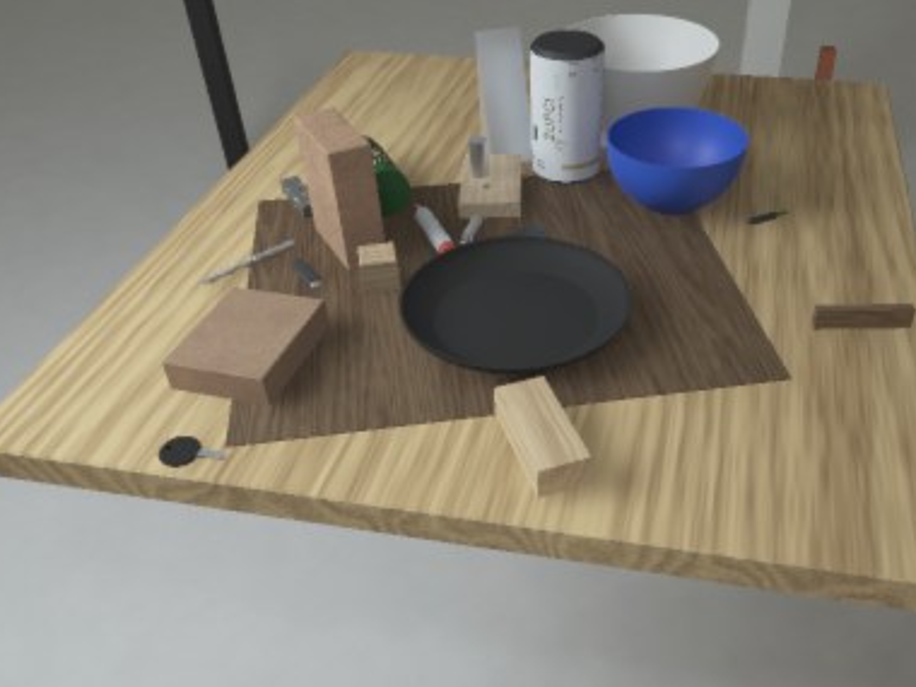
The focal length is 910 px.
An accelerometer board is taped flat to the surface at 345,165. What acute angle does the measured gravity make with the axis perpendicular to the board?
89 deg

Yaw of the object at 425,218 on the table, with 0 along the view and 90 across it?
17 deg

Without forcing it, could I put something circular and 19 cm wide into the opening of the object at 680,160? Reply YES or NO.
NO

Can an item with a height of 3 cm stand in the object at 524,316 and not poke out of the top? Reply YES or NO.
NO

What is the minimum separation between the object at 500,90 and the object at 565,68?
1 cm

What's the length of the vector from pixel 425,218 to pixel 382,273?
10 cm

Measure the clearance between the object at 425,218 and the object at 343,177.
4 cm

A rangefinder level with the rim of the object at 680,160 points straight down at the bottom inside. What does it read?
5 cm

